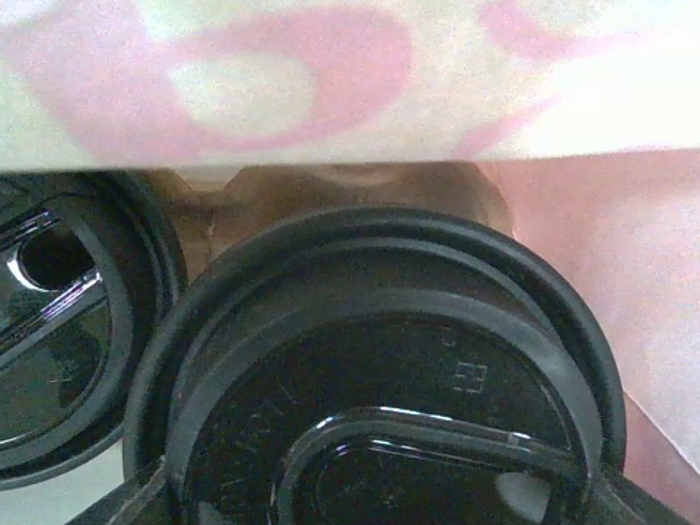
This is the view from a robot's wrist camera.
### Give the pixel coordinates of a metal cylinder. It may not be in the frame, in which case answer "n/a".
n/a

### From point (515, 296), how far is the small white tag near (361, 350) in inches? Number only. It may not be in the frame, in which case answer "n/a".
n/a

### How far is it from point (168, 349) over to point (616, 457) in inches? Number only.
3.1

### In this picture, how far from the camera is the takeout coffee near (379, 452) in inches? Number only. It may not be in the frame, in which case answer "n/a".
3.4

